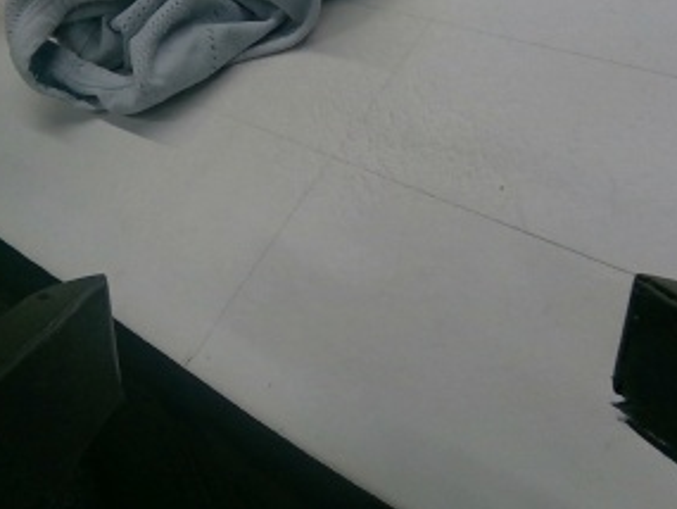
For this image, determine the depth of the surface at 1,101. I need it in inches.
approx. 11.7 inches
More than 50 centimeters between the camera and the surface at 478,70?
no
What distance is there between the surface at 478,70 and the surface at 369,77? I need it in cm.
approx. 5.0 centimeters
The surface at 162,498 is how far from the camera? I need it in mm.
approx. 176 millimeters
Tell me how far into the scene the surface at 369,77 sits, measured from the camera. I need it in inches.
approx. 9.8 inches
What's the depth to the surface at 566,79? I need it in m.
approx. 0.226 meters
